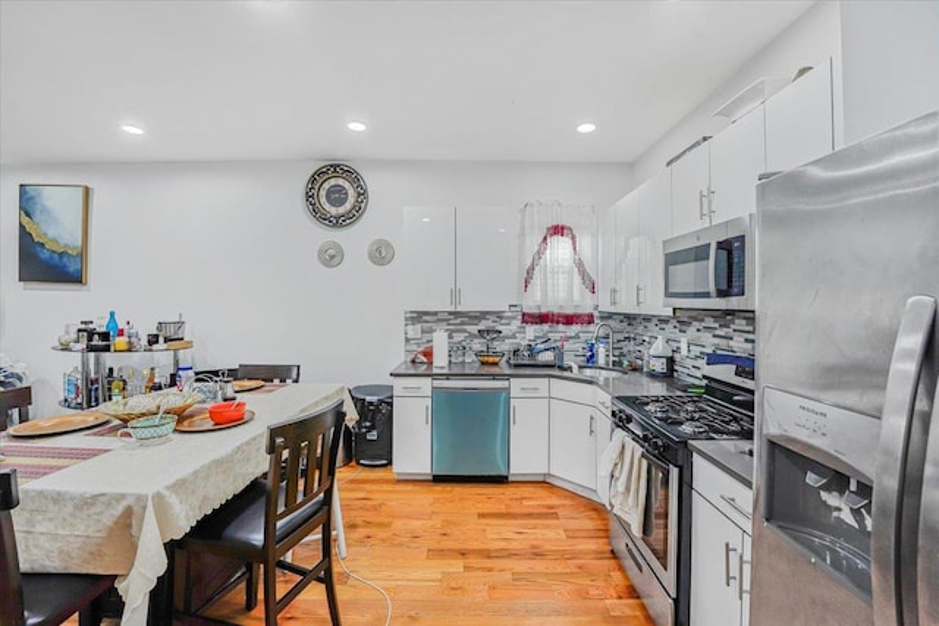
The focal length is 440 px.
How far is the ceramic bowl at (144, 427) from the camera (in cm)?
168.8
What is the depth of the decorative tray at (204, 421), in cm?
190.3
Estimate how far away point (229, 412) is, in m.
1.908
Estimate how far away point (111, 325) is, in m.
3.647
